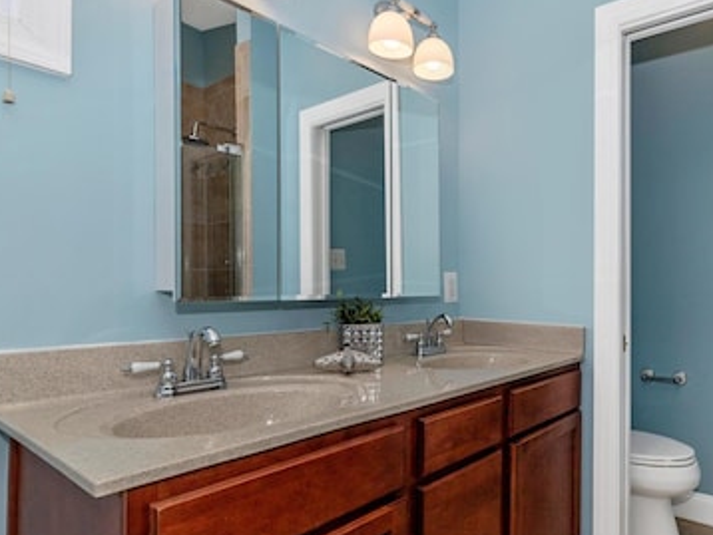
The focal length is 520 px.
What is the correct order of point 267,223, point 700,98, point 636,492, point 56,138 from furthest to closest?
1. point 700,98
2. point 636,492
3. point 267,223
4. point 56,138

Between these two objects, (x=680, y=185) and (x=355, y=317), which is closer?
(x=355, y=317)

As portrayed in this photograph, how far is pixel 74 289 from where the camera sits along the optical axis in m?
1.25

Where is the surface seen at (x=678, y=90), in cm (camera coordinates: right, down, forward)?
(161, -89, 233)

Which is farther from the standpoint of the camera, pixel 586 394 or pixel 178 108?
pixel 586 394

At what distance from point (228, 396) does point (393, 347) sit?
737mm

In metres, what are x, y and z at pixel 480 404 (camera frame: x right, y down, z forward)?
(0.32, 0.35, 1.26)

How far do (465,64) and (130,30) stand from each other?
1.34m

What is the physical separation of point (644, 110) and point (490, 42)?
1.02 metres

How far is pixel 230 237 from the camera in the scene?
4.75 ft

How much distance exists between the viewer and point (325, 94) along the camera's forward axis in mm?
1692

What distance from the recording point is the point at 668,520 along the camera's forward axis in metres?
1.82

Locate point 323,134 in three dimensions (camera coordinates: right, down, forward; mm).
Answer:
(-82, -418, 1690)

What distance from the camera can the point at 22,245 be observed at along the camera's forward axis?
1196 mm

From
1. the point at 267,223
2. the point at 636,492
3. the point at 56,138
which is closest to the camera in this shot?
the point at 56,138

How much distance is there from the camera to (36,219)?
1212 millimetres

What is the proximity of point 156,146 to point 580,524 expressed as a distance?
173 centimetres

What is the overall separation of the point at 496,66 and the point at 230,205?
1259 millimetres

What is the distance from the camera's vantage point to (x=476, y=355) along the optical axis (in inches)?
71.7

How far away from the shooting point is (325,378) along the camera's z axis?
1390mm

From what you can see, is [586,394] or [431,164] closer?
[586,394]

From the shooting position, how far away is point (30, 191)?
3.96 feet

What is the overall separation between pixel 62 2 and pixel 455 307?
152 cm
